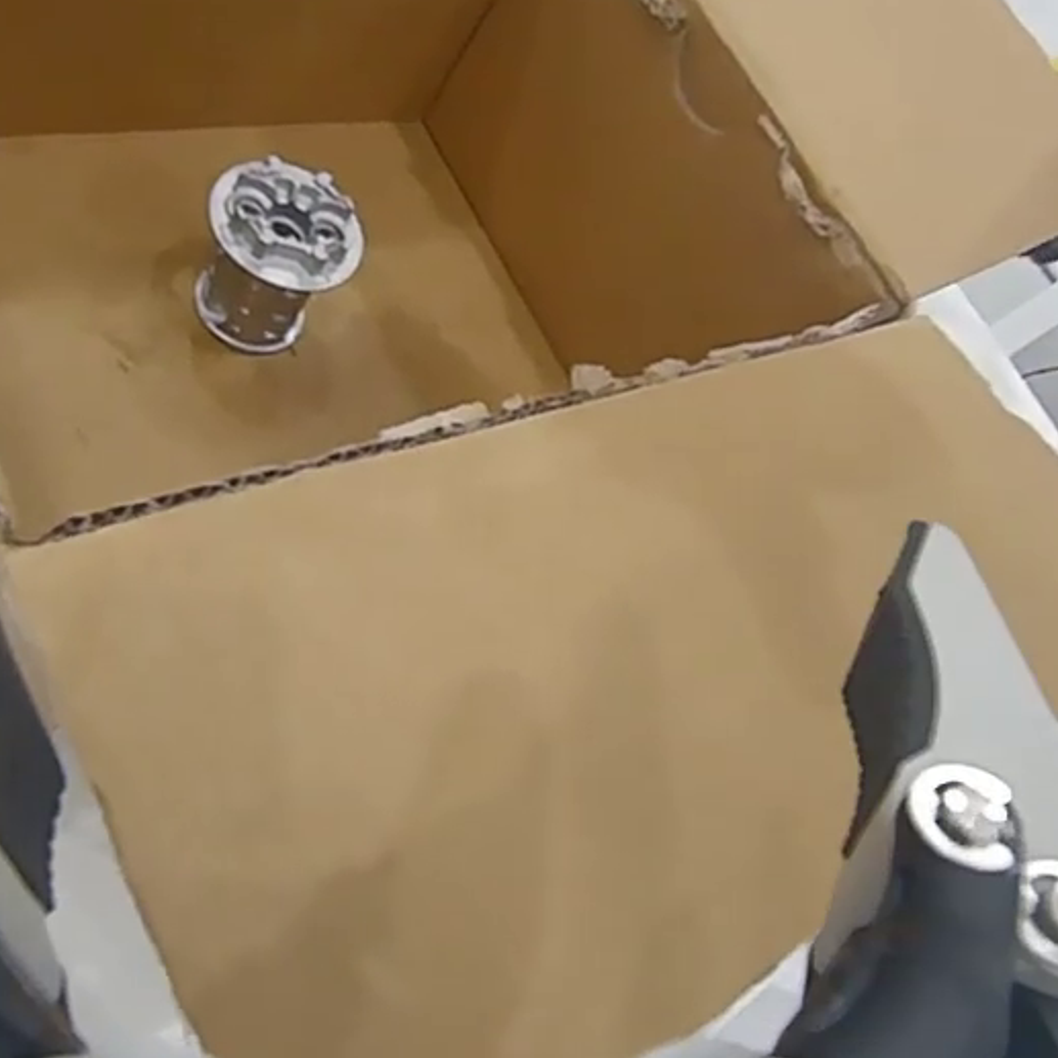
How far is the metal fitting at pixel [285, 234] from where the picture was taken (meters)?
0.35 meters
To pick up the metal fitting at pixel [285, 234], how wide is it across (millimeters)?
52 millimeters
